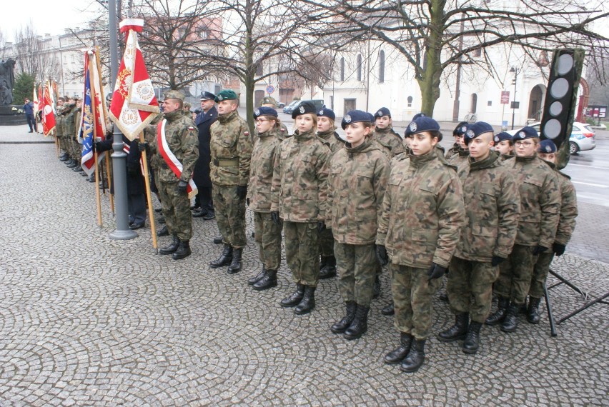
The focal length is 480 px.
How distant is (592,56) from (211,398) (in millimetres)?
8067

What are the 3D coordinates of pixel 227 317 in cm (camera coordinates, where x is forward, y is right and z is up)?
(472, -76, -112)

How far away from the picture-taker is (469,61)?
9672 mm

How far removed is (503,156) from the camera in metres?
5.20

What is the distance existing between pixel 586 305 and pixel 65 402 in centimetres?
456

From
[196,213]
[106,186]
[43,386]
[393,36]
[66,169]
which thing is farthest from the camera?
[393,36]

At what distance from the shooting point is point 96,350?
4.03 metres

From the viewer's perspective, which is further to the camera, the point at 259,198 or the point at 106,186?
the point at 106,186

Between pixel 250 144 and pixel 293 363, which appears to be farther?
pixel 250 144

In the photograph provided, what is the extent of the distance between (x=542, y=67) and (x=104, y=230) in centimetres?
868

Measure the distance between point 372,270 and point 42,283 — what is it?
3.82 metres

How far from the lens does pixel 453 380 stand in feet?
12.1

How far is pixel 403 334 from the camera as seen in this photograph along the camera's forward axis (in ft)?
13.0

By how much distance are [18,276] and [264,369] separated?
11.9 feet

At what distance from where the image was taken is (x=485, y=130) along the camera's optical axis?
157 inches

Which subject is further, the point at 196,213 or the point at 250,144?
the point at 196,213

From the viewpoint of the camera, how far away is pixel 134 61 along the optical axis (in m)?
6.71

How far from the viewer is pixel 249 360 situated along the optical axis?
3.91 m

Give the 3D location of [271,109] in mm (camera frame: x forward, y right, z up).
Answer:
(5547, -384, 1086)

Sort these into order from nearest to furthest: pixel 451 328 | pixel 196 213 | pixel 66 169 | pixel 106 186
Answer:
pixel 451 328 → pixel 196 213 → pixel 106 186 → pixel 66 169

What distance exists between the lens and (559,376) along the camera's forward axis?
3770mm

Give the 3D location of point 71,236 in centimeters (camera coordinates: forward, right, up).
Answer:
(739, -358, -51)

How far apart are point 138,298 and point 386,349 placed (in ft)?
8.77
